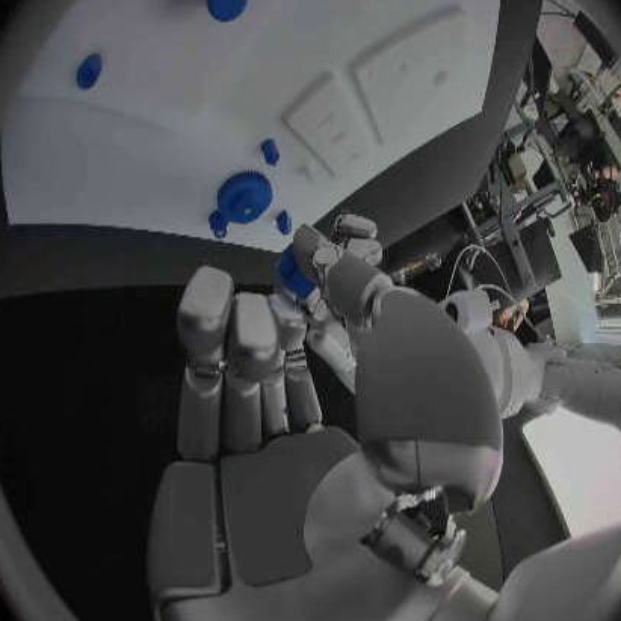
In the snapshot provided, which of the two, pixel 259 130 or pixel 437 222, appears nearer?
pixel 259 130

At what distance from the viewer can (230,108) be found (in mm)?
118

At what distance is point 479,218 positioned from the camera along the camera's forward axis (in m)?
1.120

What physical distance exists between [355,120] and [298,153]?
0.065m

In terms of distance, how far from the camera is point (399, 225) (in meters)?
0.515

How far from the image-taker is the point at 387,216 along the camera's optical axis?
17.15 inches

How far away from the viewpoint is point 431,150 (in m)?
0.245

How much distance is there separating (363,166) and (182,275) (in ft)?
1.017

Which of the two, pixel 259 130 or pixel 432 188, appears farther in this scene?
pixel 432 188

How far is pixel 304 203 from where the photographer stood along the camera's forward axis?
27.4 centimetres

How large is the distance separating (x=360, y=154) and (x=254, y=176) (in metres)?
0.127

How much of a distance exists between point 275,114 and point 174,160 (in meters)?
0.091

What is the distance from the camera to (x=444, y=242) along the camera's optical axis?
1255 mm

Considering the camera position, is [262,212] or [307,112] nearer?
[307,112]

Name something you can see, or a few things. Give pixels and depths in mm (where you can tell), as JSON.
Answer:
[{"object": "task board", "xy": [148, 118]}, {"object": "blue gear", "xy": [244, 194], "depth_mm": 190}]

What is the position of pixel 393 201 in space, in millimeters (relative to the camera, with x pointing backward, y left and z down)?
(-372, -168, -179)

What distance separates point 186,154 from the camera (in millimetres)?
135

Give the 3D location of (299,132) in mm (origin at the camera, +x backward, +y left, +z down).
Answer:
(-157, 11, -129)
